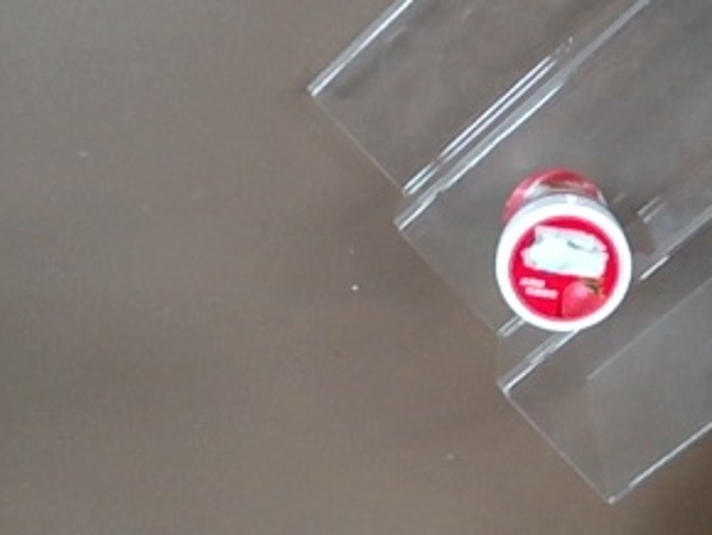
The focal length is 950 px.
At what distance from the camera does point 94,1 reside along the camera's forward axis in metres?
0.555

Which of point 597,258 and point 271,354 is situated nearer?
point 597,258

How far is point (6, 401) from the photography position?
0.636 meters

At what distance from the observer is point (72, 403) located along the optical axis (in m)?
0.629

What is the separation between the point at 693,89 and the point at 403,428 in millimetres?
270

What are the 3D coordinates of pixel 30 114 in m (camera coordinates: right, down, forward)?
(-0.185, -0.089, 0.580)

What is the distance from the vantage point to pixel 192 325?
0.601 meters

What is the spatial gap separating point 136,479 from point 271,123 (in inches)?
9.93

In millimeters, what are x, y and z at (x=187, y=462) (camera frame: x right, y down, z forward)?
(-105, 126, 628)

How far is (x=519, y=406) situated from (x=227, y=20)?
27.2 cm

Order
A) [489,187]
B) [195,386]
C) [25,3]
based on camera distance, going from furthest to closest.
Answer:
[195,386] > [25,3] > [489,187]

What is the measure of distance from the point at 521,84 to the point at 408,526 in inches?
11.48

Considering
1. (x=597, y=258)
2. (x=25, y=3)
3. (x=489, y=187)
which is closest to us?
(x=597, y=258)

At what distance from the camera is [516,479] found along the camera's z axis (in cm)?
59.3

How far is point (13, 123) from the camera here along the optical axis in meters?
0.583

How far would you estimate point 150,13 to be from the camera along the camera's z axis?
1.807 feet

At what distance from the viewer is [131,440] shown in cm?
63.0

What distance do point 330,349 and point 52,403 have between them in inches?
7.21

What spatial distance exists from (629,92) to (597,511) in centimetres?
26.7

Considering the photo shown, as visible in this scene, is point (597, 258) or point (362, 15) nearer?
point (597, 258)

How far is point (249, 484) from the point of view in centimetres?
62.5

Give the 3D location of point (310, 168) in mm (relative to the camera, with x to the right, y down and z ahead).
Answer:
(-25, -58, 560)

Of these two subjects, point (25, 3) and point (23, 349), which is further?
point (23, 349)
